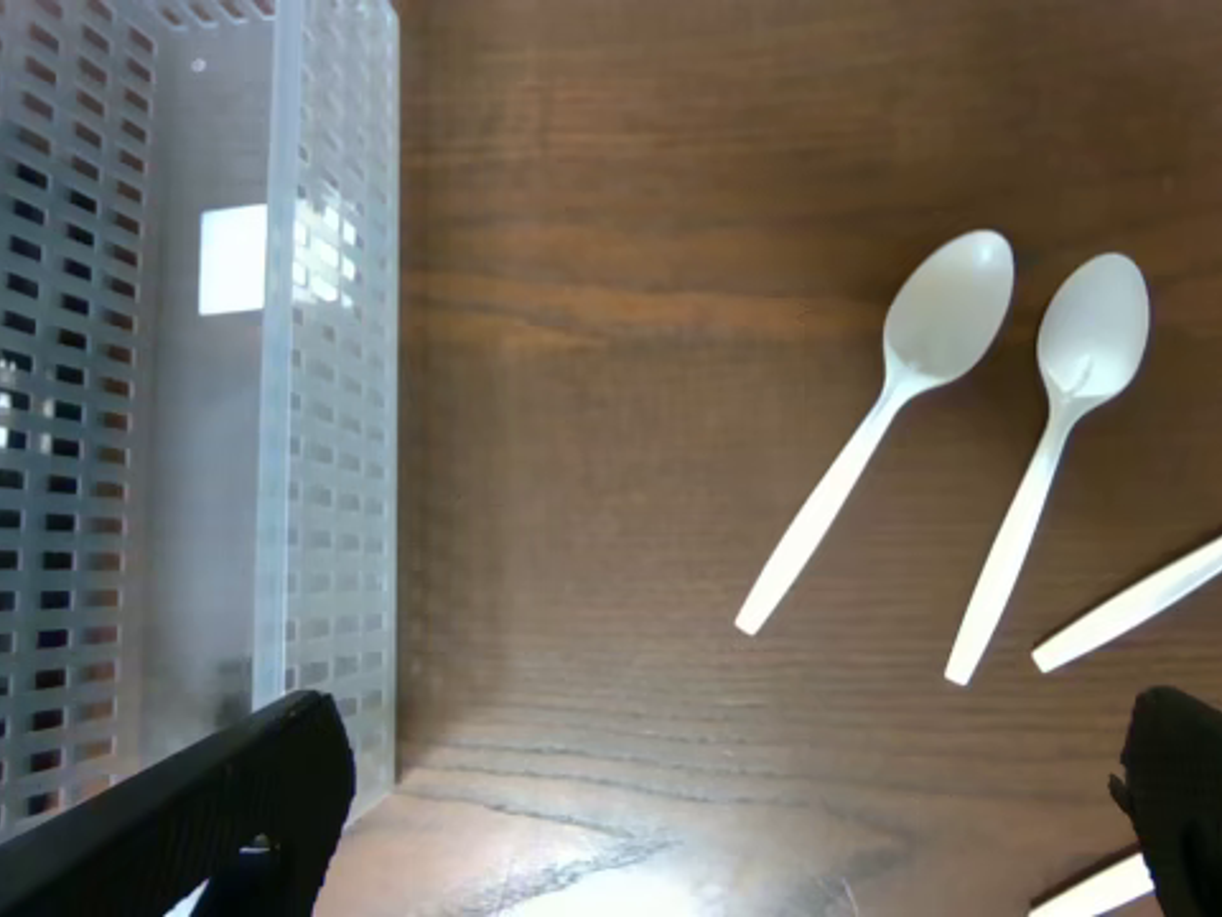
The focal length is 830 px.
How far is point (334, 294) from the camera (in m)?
0.273
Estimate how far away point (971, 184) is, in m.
0.315
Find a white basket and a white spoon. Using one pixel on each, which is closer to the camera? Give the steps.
White basket: at (159, 199), depth: about 33.8 cm
White spoon: at (950, 304), depth: about 29.7 cm
Depths: 29.7 < 33.8
Closer to the camera: white spoon
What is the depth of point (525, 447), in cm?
31.6
